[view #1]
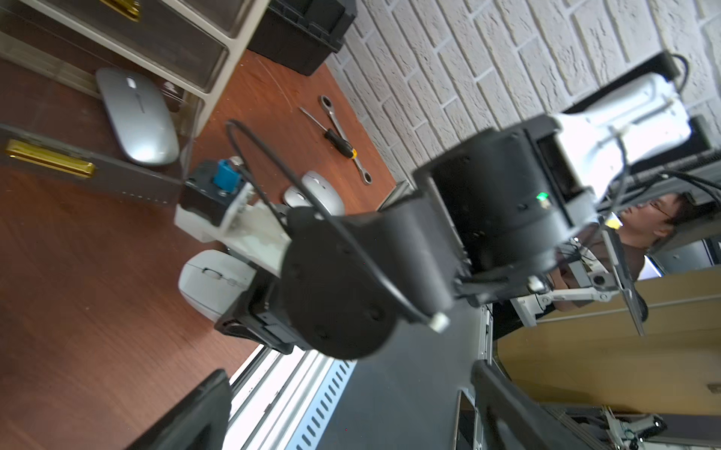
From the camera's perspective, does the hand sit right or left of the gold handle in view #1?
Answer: right
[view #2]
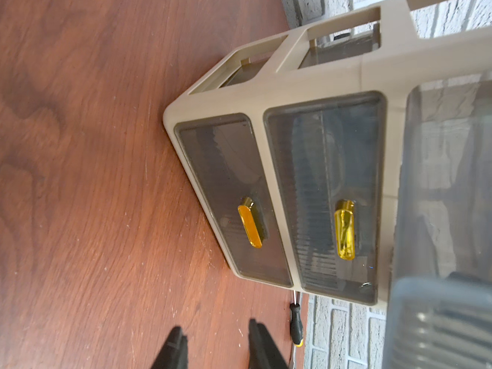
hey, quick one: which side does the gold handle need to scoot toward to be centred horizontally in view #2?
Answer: left
